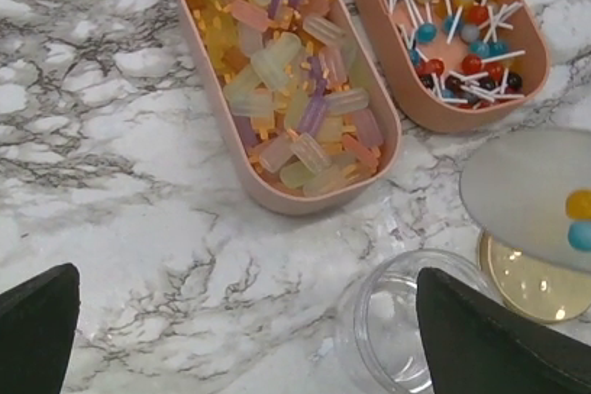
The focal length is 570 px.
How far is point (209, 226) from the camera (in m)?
0.36
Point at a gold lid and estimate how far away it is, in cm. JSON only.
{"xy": [546, 294], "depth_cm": 36.7}
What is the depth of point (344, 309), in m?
0.36
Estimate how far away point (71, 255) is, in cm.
34.4
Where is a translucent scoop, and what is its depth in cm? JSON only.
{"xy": [520, 175], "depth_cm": 24.2}
